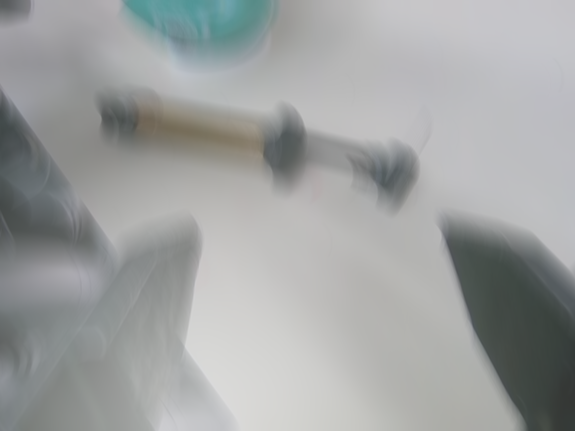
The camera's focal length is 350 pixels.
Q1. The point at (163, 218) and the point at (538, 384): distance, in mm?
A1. In the real scene, the point at (163, 218) and the point at (538, 384) are separated by 229 mm, point to point.

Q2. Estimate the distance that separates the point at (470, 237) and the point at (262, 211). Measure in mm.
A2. The actual distance between the point at (470, 237) and the point at (262, 211) is close to 167 mm.

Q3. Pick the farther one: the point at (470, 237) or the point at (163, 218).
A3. Ranking the point at (470, 237) and the point at (163, 218) by depth, the farther comes out as the point at (163, 218).

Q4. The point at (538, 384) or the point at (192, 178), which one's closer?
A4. Weighing the point at (192, 178) against the point at (538, 384) for camera distance, the nearer is the point at (538, 384).

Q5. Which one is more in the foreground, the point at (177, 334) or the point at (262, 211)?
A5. Depth-wise, of the point at (177, 334) and the point at (262, 211), the nearer is the point at (177, 334).

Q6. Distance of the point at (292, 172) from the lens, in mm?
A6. Seen from the camera, the point at (292, 172) lies at a depth of 244 mm.

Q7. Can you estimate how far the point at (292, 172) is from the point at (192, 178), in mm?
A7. Going straight from the point at (192, 178) to the point at (292, 172) covers 80 mm.

